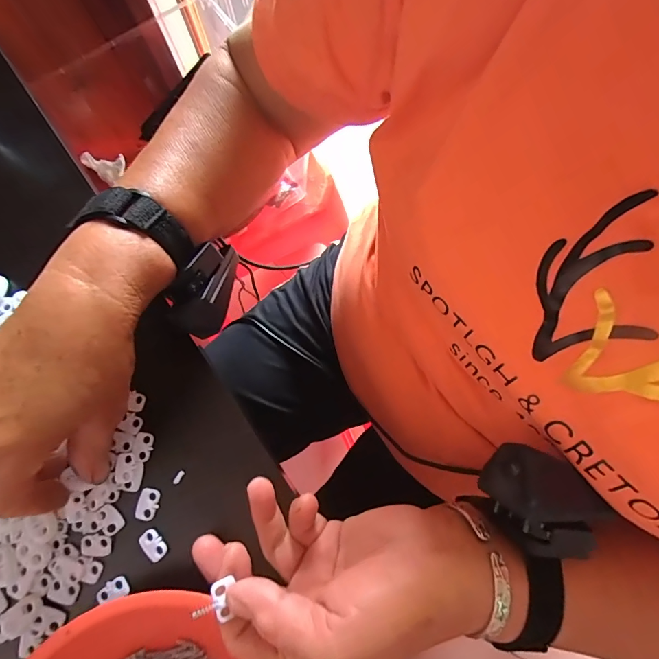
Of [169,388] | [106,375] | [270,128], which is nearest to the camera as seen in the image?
[106,375]

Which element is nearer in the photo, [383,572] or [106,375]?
[383,572]

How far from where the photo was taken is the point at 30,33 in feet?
2.006

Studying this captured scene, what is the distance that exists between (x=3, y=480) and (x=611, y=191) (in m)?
0.295

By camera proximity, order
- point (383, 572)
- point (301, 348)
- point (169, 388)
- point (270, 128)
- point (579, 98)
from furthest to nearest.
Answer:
point (301, 348) > point (169, 388) > point (270, 128) > point (383, 572) > point (579, 98)

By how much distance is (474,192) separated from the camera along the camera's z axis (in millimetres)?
180

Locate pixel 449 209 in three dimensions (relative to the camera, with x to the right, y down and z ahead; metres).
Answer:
(0.056, -0.056, 0.189)

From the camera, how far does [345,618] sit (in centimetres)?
16.7

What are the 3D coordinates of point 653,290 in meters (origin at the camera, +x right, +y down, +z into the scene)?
(0.121, -0.014, 0.151)

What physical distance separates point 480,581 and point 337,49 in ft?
0.870

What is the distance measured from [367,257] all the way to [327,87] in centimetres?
14.0

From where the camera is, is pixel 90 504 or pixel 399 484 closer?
pixel 90 504

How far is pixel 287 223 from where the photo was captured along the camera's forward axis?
63.0 centimetres

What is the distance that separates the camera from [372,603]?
17.1cm

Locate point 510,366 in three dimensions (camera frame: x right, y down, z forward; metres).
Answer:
(0.089, 0.018, 0.199)

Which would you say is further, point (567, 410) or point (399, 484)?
point (399, 484)

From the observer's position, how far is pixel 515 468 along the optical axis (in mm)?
186

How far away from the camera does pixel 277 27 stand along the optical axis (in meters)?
0.227

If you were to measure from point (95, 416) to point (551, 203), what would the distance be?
0.241 m

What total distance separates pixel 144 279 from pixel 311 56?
152mm

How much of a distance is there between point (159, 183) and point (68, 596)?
0.257 m

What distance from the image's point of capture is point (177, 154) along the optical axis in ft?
0.834

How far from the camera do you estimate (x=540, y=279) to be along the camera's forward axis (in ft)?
0.577
